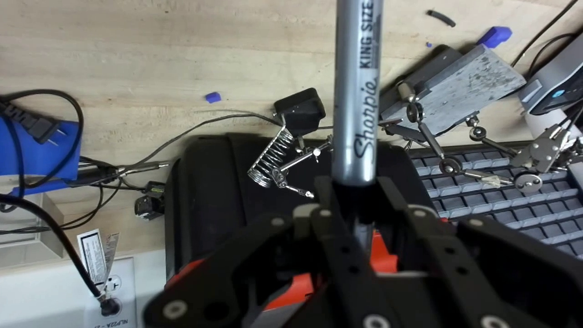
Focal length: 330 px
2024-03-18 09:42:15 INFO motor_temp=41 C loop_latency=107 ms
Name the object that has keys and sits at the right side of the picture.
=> It is a keyboard, partly hidden behind some metal arms and clips.
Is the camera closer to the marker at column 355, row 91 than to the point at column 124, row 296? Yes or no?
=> yes
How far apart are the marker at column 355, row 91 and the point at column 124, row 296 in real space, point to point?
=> about 60.4 centimetres
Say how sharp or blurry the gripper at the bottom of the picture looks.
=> The dark gripper at the bottom looks blurry.
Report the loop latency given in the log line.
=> The loop latency is 107 ms.
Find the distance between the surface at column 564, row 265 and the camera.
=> about 9.7 centimetres
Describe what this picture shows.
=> A dark gripper holds a silver Sharpie marker above a cluttered wooden surface with cables, a soldering iron stand, metal clip arms and a keyboard.
